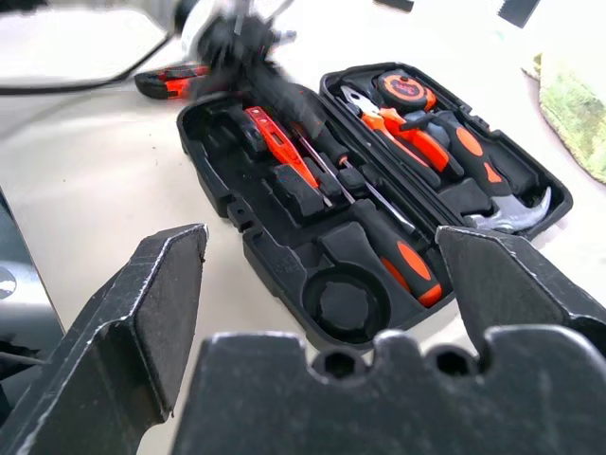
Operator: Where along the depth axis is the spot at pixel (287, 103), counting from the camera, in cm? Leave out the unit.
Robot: 30.0
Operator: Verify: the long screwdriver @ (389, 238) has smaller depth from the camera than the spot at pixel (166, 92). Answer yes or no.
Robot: Yes.
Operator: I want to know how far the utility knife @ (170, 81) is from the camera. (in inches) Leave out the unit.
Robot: 13.7
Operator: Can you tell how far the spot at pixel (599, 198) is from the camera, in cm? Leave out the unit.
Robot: 34.1
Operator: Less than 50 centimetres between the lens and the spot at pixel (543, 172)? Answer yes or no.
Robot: Yes.
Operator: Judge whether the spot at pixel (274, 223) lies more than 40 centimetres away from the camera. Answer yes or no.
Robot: No.
